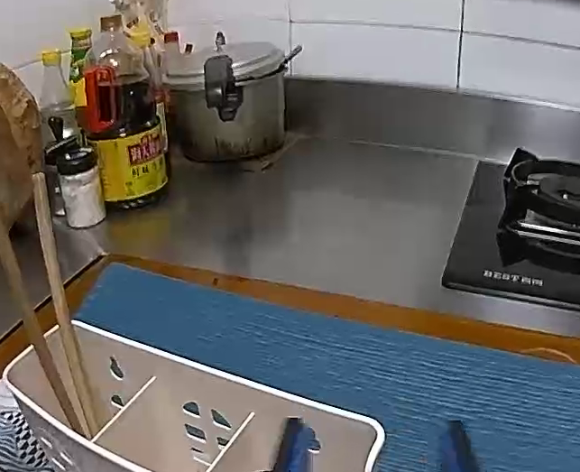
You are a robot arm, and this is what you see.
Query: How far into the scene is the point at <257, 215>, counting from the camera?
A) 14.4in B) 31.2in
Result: B)
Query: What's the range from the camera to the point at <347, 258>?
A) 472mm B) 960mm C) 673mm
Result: C)
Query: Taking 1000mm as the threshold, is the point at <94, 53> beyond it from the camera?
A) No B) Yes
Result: A)
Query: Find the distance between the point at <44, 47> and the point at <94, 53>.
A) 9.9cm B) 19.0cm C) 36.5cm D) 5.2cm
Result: B)
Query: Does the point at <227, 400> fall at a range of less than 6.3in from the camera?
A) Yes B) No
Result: B)
